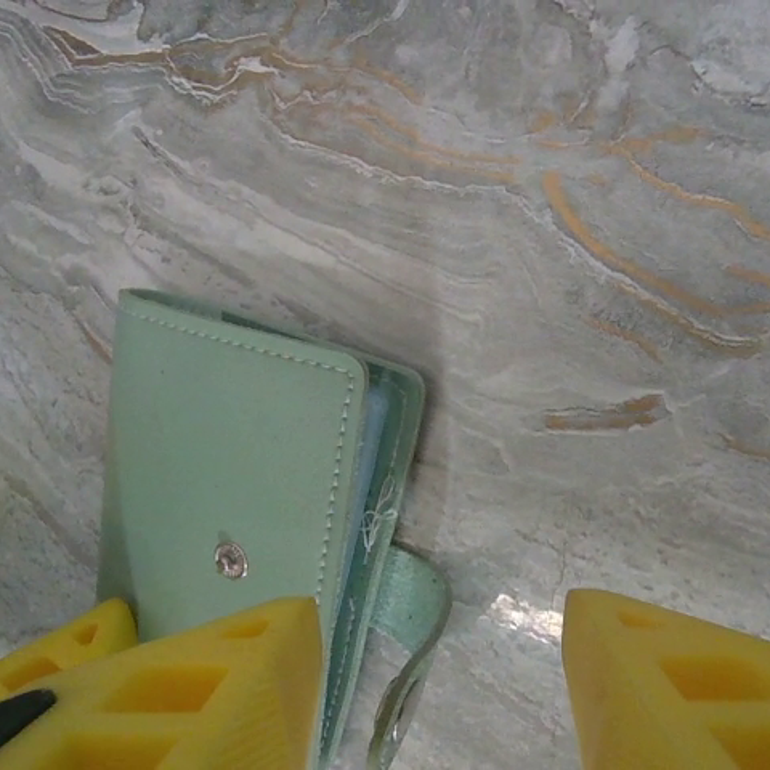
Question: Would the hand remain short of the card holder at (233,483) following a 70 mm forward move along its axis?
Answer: No.

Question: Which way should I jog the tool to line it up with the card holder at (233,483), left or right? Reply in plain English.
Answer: To reach the card holder at (233,483), the hand has to go left.

